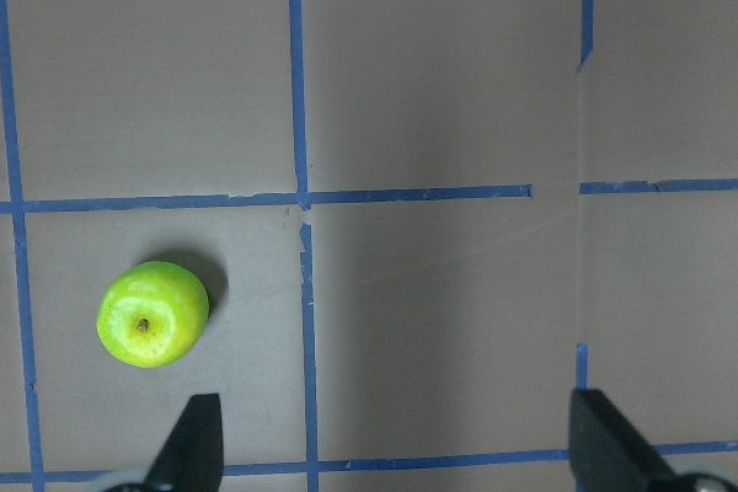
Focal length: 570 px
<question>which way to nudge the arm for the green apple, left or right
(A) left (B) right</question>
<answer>A</answer>
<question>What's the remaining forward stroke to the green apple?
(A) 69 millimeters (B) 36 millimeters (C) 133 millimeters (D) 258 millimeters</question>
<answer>D</answer>
